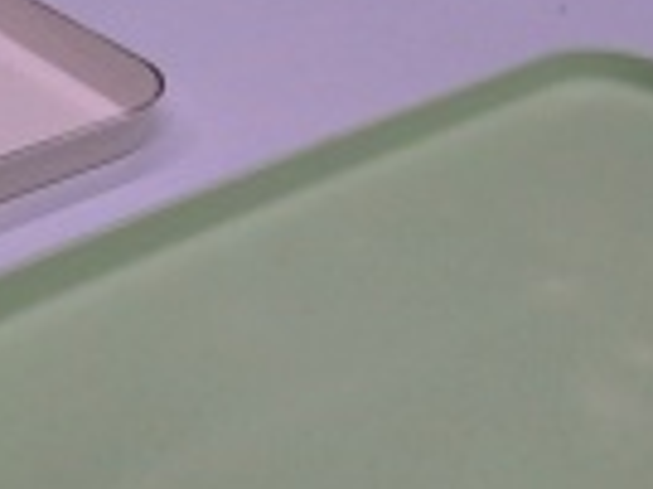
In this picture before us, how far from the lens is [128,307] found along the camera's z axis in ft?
0.925

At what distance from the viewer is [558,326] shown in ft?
0.969

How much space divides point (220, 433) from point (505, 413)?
0.235ft

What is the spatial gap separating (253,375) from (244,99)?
0.164 meters

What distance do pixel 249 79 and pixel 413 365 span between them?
0.179 meters

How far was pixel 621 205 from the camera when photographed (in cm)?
35.3

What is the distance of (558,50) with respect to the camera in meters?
0.424

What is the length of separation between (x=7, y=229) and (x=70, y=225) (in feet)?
0.063

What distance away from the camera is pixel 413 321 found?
0.290m

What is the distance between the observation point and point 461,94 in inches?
15.21

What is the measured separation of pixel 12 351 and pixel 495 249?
147 mm

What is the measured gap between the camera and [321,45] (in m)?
0.448

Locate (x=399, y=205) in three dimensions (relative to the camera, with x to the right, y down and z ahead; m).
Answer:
(0.022, -0.012, 0.339)

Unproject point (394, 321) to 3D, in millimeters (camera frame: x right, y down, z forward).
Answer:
(18, 22, 289)

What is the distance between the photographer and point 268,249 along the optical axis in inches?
12.25

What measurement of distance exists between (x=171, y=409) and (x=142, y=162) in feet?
0.422

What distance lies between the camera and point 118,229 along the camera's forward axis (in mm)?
293

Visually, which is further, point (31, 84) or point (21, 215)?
point (31, 84)

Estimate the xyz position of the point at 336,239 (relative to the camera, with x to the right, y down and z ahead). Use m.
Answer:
(0.002, -0.001, 0.320)
